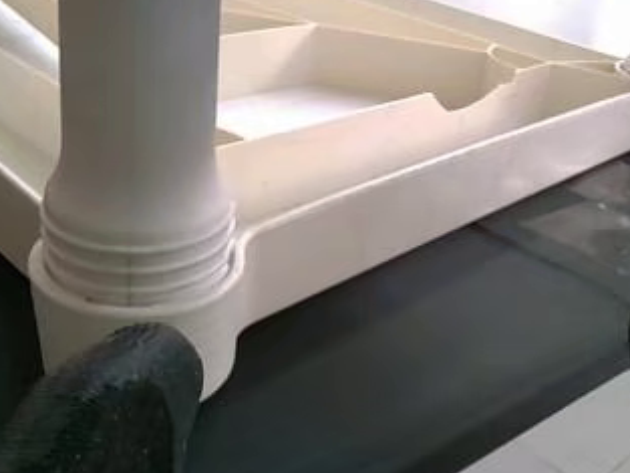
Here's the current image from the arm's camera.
### Distance of point (427, 379) from the lens in inches?
10.2 inches.

### What's the distance to point (264, 147) from the camera position in inches?
12.0 inches.

### How far does point (498, 331) lie from the point of view of this shot in inches?
11.4 inches.

### Given point (457, 457) and point (558, 69), return the one closer to the camera.
Point (457, 457).

### camera to point (87, 459) distance pls
I need it in inches.
2.8 inches.

### What's the camera depth reading for point (339, 21) in inches?
20.5 inches.

### Say how far point (264, 147) is from point (87, 459). I need it in inches.
9.4 inches.

